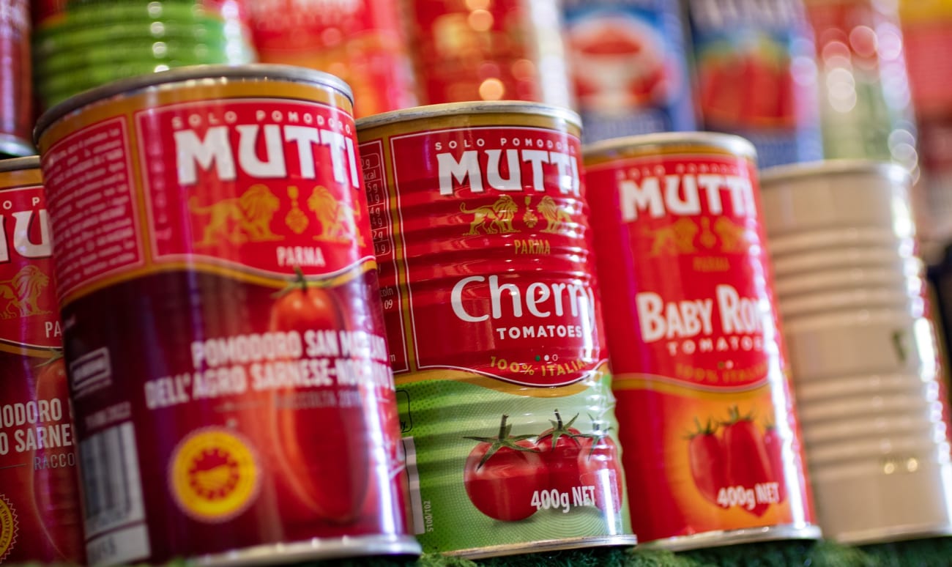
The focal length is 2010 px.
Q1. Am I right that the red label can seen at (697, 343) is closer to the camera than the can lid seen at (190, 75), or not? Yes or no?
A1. No.

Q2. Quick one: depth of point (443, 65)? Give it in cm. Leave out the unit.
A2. 68.1

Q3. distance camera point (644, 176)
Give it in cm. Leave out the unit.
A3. 55.7

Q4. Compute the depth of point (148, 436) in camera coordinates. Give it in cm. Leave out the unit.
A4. 44.0

